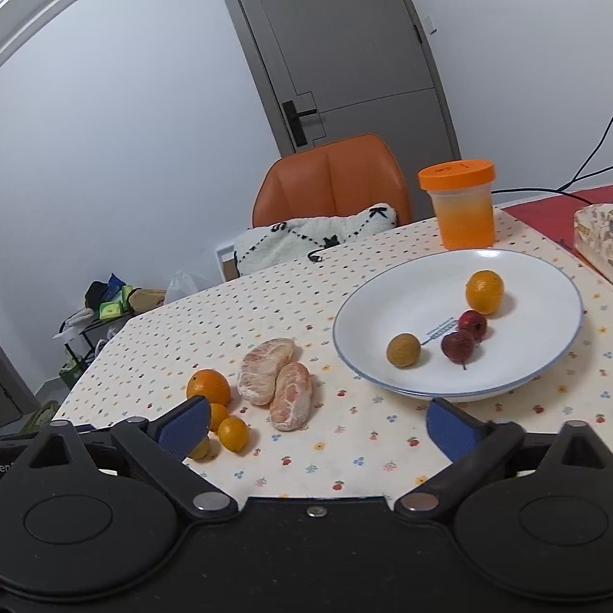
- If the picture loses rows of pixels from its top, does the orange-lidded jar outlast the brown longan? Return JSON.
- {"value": "no"}
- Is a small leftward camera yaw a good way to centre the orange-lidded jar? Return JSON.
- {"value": "no"}
